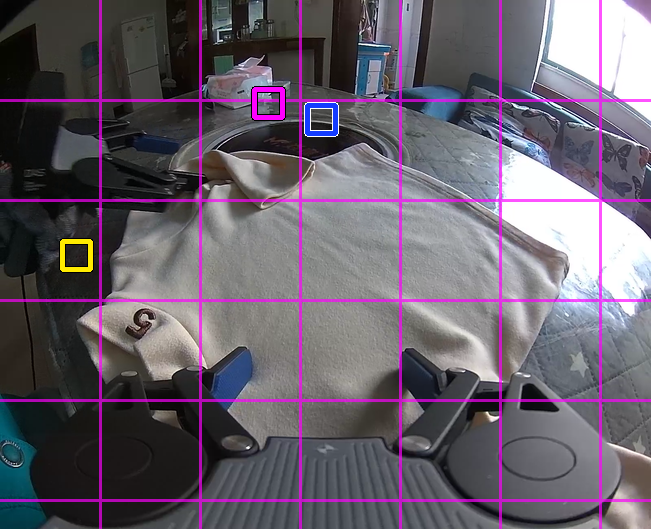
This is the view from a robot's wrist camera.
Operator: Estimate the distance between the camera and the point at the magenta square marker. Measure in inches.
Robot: 21.2 in
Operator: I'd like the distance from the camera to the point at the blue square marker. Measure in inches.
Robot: 18.1 in
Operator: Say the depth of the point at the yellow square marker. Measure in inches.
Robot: 8.5 in
